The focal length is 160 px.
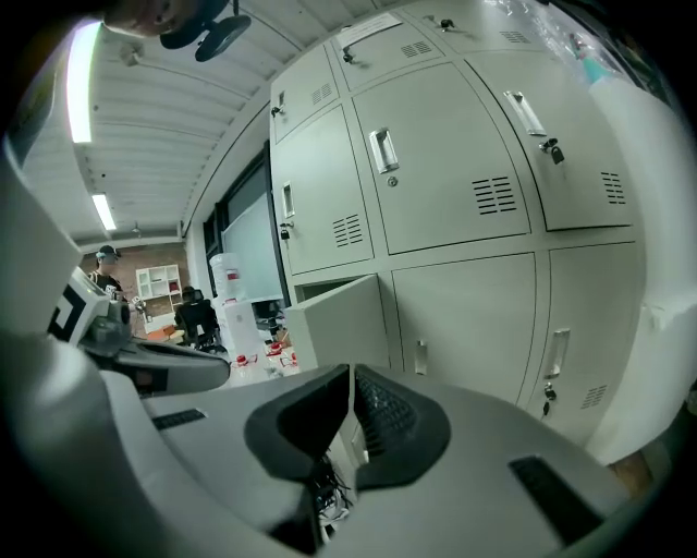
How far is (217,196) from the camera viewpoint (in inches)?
82.41

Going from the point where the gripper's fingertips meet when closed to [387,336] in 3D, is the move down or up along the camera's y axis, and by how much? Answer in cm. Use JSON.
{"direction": "down", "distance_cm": 6.4}

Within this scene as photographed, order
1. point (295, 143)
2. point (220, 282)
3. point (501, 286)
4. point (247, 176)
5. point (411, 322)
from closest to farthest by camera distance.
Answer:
point (501, 286), point (411, 322), point (295, 143), point (220, 282), point (247, 176)

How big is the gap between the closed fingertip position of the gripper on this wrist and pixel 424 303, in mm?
235

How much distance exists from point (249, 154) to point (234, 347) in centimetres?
215.3

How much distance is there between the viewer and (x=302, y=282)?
1.454 ft

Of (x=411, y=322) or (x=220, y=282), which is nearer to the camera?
(x=411, y=322)

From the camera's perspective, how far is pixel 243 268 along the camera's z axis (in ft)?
6.739

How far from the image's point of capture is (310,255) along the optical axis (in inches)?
16.21

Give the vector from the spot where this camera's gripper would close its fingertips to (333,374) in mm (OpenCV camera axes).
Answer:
(-4, 3, -14)

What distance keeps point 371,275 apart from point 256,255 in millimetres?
1925

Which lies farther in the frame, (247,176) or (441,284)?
(247,176)

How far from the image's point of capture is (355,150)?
306 mm

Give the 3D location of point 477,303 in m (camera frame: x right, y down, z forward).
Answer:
(0.219, 0.038, 0.243)

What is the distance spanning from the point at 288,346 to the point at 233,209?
2329 mm

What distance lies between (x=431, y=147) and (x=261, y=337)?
1.944 metres

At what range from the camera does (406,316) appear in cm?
31.3

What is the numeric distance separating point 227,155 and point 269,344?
2220 mm

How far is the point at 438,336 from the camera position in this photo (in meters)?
0.286

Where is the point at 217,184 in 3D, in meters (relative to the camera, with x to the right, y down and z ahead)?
(-1.983, -1.438, 1.830)

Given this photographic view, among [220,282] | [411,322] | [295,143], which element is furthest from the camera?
[220,282]

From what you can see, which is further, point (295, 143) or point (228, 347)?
point (228, 347)

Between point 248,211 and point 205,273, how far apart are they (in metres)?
1.986

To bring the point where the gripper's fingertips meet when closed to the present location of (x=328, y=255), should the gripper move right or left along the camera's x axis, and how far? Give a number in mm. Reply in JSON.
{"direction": "left", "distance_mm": 47}

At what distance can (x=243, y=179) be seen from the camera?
1.846 metres

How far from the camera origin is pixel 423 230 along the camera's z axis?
27.4 centimetres

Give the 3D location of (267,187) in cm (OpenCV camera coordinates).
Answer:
(-85.0, -95.1, 143.4)
